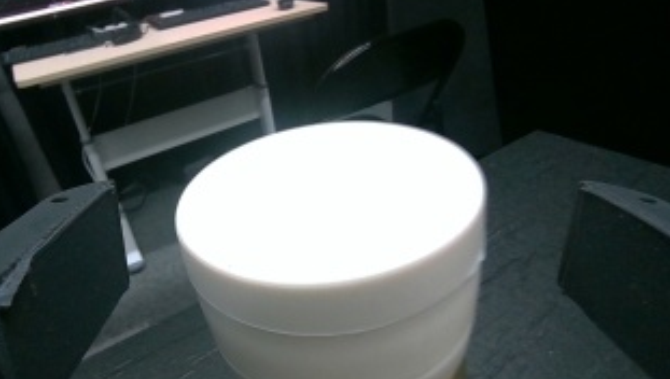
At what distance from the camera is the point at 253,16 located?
1973 mm

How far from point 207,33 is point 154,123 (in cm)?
51.7

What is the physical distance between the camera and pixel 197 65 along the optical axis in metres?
2.40

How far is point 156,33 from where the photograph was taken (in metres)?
1.96

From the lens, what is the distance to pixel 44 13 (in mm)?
1909

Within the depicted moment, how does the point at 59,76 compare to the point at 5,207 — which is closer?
the point at 59,76

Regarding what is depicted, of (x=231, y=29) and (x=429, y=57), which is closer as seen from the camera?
(x=429, y=57)

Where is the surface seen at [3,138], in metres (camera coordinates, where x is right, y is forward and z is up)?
(-1.507, 2.005, 0.231)

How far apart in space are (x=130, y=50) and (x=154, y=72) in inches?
22.55

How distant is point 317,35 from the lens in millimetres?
2586

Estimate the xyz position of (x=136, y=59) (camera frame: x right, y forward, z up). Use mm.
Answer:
(-744, 1702, 489)

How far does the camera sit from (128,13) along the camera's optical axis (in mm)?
2123

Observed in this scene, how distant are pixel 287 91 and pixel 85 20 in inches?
41.13

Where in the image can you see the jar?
(332, 270)

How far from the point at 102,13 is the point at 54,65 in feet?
1.82

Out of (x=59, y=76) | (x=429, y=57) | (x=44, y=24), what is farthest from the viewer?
(x=44, y=24)

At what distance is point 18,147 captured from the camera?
2.07 m

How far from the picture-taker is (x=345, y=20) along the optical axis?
267.1cm
